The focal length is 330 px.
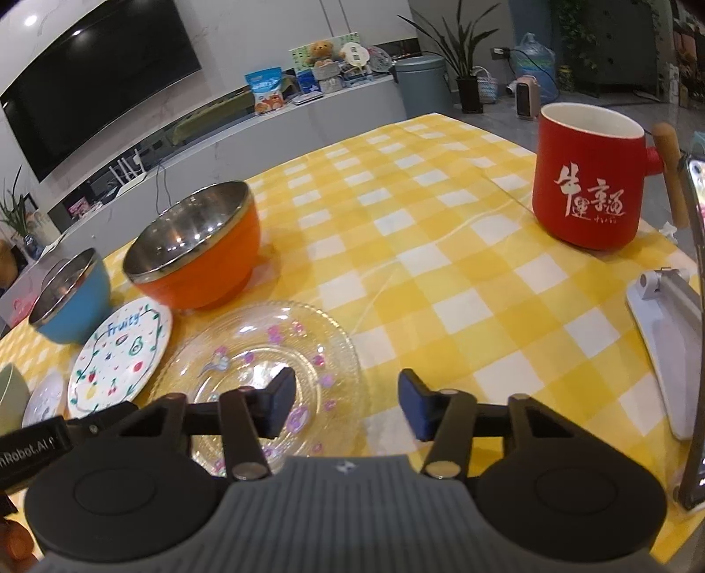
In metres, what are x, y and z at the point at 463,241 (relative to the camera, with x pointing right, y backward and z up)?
(0.085, -0.228, 0.040)

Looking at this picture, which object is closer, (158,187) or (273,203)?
(273,203)

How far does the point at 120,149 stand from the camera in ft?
4.402

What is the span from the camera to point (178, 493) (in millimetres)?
45

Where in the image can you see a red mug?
(588, 176)

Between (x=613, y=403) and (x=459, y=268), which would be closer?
(x=613, y=403)

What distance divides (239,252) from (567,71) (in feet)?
8.400

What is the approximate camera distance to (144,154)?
4.589ft

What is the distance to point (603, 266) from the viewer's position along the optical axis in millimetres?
171

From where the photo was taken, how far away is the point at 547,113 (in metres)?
0.170

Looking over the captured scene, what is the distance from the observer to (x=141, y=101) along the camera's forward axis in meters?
1.170

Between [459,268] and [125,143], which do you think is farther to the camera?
[125,143]

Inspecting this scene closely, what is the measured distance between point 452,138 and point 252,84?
1448mm

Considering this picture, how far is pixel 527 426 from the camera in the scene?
0.224 feet

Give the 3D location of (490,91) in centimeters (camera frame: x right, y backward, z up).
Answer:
(84.1, -153.2, 120.6)

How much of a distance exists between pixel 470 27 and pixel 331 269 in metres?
1.830

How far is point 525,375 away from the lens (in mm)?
146

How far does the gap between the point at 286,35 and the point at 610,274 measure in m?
1.749
